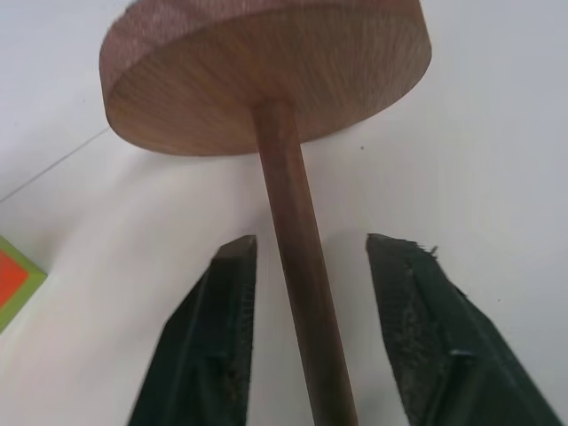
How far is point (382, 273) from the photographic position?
0.287ft

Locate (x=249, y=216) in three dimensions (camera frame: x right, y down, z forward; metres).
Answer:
(-0.013, 0.001, 0.138)

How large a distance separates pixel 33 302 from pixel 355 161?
0.143m

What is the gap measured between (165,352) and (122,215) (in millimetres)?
98

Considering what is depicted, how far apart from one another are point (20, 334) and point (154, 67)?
12.7cm

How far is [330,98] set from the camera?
111mm

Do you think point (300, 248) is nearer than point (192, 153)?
Yes

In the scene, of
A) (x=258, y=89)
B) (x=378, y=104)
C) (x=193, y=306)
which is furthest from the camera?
(x=378, y=104)

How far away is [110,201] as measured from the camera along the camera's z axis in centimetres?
14.9

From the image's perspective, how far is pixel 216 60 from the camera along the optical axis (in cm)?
8.0

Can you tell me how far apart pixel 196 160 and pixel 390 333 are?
0.103 m

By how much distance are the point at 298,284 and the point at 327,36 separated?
0.210 feet

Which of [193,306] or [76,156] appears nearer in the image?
[193,306]

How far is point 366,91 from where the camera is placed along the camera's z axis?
0.370 ft

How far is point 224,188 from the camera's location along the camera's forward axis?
14.3 centimetres

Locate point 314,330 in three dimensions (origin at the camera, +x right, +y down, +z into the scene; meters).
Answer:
(0.008, 0.032, 0.096)

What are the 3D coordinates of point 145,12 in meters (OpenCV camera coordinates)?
(-0.029, -0.043, 0.073)

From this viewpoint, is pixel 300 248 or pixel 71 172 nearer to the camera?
pixel 300 248

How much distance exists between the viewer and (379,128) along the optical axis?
5.55 inches

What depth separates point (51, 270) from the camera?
0.144 meters

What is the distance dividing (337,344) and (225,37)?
81 millimetres

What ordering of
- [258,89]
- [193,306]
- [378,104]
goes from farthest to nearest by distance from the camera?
1. [378,104]
2. [258,89]
3. [193,306]

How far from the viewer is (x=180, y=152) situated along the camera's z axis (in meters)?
0.143
